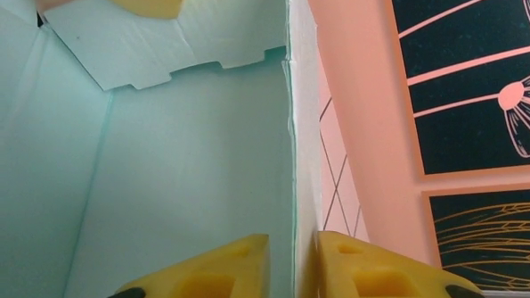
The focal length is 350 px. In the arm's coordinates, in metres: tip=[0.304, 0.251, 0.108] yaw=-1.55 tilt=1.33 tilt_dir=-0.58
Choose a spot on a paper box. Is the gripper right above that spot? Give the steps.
Paper box: at (127, 179)
Where the gripper would land: (55, 265)
Error right in the picture ≈ 0.010 m
Error up in the picture ≈ 0.033 m
Picture right, in the arm's axes = (cos(yaw), sin(yaw)) = (cos(-1.55), sin(-1.55)) = (0.021, -1.000)
Picture up, in the arm's axes = (-sin(yaw), cos(yaw)) = (1.000, 0.021)
Move = error right · picture right + error up · picture up = 0.010 · (0.021, -1.000) + 0.033 · (1.000, 0.021) = (0.033, -0.009) m
New position = tip + move = (0.304, 0.251) + (0.033, -0.009) = (0.337, 0.242) m
Distance to move = √(0.033² + (-0.009)²) = 0.034 m
Lined up (within 0.02 m)? 0.034 ≥ 0.02, so no
